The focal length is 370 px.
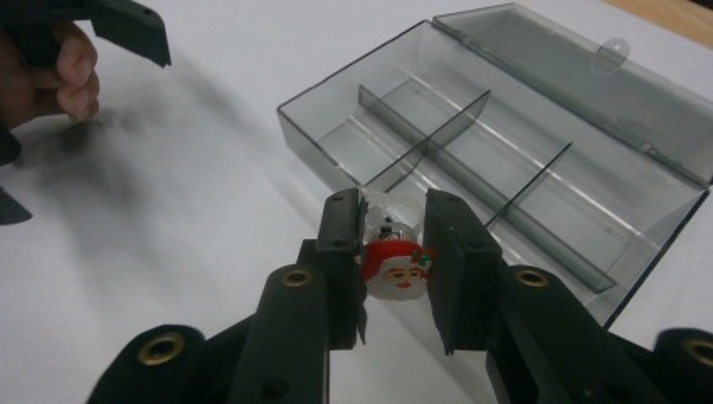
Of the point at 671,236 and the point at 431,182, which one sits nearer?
the point at 671,236

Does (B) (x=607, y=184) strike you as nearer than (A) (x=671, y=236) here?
No

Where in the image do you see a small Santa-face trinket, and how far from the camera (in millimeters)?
(396, 271), 80 millimeters

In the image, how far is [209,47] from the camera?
0.971 ft

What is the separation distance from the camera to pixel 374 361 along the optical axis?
0.176 m

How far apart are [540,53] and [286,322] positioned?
0.309m

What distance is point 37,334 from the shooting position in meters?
0.183

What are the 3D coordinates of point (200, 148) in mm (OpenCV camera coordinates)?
(-103, -35, 243)

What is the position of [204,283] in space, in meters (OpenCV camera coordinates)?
(-0.082, 0.044, 0.196)

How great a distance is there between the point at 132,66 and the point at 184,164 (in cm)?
11.5

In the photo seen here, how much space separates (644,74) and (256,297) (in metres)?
0.316

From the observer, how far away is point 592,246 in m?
0.203

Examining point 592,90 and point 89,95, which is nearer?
point 89,95

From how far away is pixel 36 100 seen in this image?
22.1cm

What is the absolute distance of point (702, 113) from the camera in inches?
9.91

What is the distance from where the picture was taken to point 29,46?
0.579ft

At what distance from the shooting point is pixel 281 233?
0.692 feet

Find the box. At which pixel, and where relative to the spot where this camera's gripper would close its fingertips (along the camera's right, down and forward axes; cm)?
[505, 152], offset (8.7, -3.8, 12.3)

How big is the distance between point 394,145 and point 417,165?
0.073 ft
